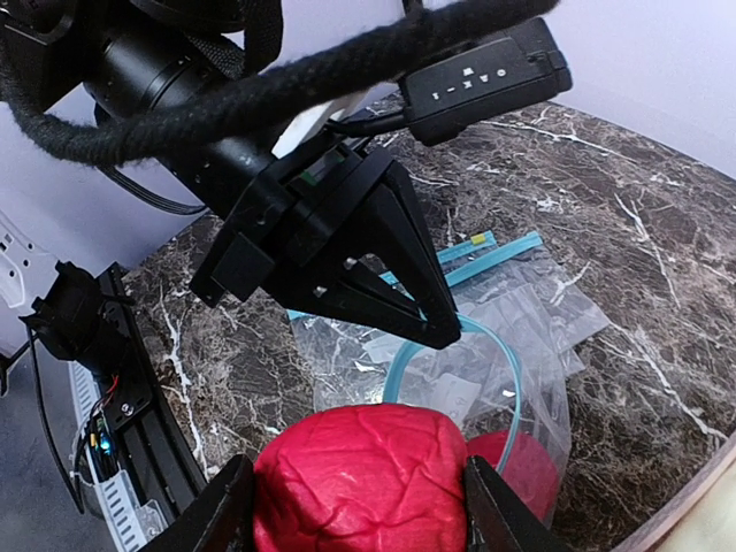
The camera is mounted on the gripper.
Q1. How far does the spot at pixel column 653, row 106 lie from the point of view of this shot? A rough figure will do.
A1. Around 44 cm

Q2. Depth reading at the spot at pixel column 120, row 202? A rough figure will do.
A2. Around 54 cm

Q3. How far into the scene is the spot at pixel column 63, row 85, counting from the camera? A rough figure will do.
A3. Around 12 cm

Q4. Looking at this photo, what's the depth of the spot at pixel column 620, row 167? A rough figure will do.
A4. Around 43 cm

